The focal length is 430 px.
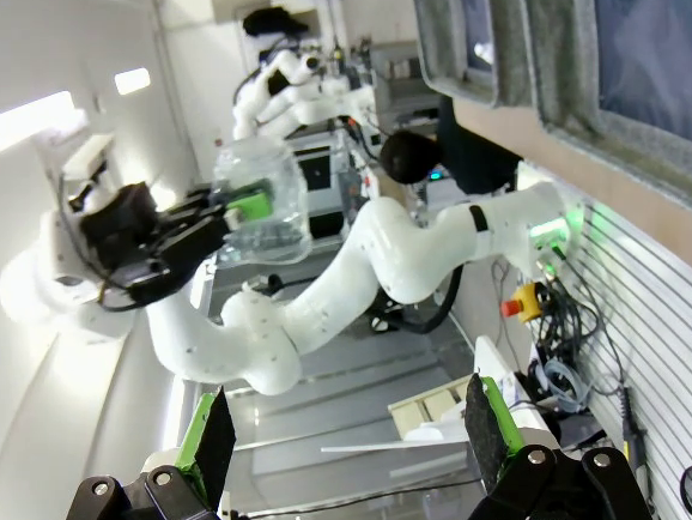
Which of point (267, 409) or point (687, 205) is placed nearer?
point (687, 205)

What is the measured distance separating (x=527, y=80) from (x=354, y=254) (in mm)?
445

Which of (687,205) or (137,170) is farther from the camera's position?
(137,170)

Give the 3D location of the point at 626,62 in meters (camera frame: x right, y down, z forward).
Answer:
(0.297, -0.212, 0.362)

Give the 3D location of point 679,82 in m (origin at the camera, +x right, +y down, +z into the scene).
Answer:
(0.314, -0.172, 0.300)

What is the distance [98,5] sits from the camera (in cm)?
305.6

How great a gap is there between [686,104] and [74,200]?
568mm

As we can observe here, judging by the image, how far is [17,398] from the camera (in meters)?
1.475

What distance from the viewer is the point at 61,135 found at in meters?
2.311

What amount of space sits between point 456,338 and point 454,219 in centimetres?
338.4

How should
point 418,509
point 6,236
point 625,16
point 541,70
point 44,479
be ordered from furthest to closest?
point 418,509, point 6,236, point 44,479, point 541,70, point 625,16

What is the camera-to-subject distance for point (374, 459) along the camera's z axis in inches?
123.71

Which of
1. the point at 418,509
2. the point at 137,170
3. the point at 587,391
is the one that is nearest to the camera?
the point at 587,391

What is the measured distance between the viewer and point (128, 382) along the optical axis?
8.140 ft

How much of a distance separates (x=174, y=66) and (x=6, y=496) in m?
4.983

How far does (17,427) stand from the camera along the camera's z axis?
4.627 ft

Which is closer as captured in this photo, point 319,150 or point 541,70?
point 541,70

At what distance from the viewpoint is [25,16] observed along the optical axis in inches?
76.96

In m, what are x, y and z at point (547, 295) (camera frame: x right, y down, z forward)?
(0.451, 0.074, 0.906)

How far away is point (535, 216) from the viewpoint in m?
0.788

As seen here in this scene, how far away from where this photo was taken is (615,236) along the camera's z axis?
648mm

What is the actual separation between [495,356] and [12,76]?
277.2cm

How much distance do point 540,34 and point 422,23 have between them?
1.200 ft
